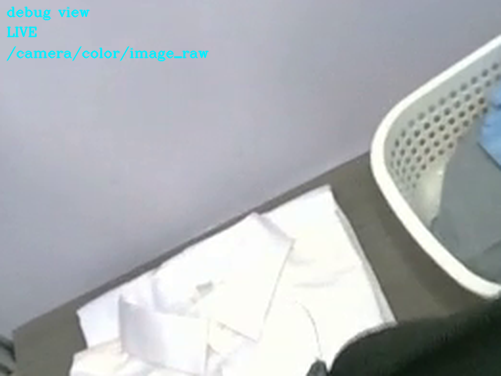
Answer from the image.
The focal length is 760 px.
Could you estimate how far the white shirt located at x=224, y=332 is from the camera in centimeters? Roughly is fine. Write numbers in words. sixty-five centimetres
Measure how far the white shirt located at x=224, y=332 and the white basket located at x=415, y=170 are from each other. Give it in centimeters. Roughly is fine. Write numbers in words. twenty-three centimetres
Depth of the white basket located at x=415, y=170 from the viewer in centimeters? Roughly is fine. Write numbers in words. sixty-eight centimetres
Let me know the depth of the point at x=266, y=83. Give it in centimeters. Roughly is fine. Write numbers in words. sixty-eight centimetres
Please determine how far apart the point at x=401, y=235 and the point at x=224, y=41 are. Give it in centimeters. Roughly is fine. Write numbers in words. twenty-three centimetres
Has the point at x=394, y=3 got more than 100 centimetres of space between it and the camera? no
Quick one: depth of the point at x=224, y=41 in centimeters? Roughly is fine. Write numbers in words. sixty-four centimetres
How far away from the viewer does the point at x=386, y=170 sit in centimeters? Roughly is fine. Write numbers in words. sixty-three centimetres
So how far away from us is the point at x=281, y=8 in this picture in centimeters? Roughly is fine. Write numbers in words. sixty-four centimetres
